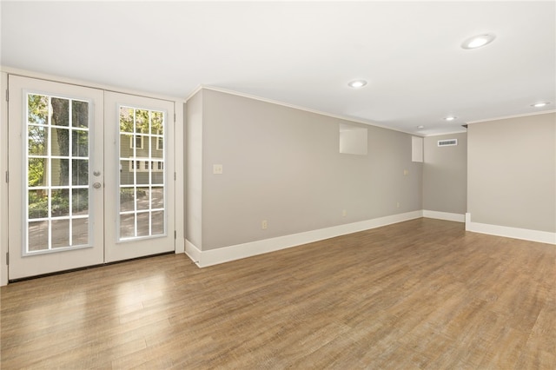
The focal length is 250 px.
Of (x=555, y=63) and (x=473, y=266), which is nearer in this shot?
(x=555, y=63)

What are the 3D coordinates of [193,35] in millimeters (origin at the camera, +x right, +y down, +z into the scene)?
(-701, -1240, 2049)

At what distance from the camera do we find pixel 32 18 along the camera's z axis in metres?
1.84

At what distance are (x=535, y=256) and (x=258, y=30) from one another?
196 inches

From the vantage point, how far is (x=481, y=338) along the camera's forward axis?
1.87 m

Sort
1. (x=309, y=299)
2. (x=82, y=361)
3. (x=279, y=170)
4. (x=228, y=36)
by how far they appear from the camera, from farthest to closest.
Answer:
1. (x=279, y=170)
2. (x=309, y=299)
3. (x=228, y=36)
4. (x=82, y=361)

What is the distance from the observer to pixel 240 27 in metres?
1.93

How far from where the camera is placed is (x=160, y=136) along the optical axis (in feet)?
12.0

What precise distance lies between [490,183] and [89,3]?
6.73 m

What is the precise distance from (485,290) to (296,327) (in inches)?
84.4

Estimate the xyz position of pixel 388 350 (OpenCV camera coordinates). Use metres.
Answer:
(0.78, 1.16, 1.74)

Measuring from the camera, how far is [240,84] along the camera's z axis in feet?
10.5

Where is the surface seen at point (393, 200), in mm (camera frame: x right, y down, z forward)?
(2857, 377, 6148)

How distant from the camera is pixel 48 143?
2918mm

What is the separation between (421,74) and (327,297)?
2.67m

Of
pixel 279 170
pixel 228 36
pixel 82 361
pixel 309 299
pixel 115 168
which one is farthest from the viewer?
pixel 279 170

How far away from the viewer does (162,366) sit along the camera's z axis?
62.6 inches

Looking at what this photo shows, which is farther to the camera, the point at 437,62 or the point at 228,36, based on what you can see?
the point at 437,62

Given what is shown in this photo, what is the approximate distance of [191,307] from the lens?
7.48 ft

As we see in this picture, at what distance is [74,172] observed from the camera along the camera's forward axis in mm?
3070

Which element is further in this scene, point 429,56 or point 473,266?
point 473,266

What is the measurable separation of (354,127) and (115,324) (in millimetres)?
5038

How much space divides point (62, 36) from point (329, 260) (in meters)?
3.72
